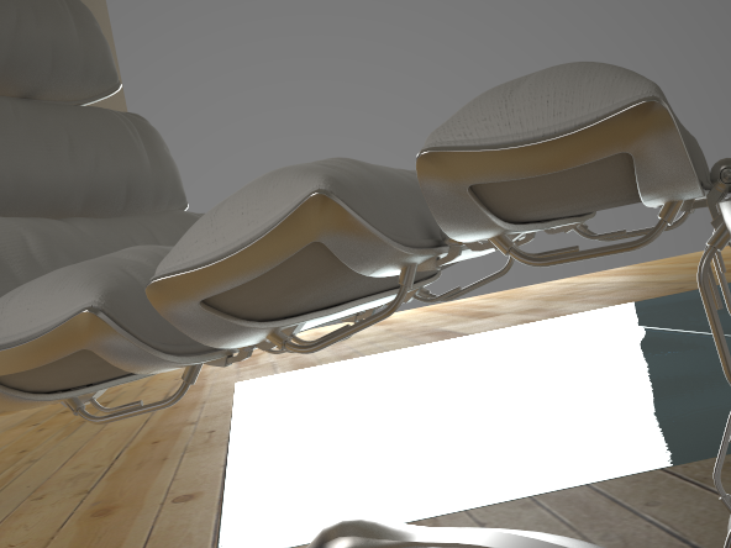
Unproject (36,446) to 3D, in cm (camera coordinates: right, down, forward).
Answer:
(-88, 46, 289)

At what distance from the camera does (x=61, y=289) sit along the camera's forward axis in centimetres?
64

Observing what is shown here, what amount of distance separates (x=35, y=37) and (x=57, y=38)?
0.04 m

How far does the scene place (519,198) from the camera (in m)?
0.57

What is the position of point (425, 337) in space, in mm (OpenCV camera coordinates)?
(219, 233, 4042)

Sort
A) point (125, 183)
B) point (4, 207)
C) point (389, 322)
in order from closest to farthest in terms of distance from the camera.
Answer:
point (4, 207), point (125, 183), point (389, 322)

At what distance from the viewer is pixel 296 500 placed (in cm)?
153

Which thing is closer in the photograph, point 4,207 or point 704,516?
point 4,207

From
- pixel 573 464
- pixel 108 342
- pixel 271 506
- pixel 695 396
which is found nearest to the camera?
pixel 108 342

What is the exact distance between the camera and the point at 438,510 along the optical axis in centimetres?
132

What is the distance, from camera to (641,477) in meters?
1.30

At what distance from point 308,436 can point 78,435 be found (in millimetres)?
1087

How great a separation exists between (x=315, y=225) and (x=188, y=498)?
48.3 inches

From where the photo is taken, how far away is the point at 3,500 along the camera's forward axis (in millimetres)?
2047

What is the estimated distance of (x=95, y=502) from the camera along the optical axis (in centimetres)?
183

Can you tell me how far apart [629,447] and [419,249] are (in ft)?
3.02

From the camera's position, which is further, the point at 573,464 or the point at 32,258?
the point at 573,464

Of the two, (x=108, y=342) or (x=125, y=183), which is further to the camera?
(x=125, y=183)

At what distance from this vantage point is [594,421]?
1.70m

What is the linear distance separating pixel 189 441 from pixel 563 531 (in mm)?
1397

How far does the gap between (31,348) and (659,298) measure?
133 inches

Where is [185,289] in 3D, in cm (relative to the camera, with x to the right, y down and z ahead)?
(-10, 1, 59)

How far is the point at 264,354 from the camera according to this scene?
4.84m
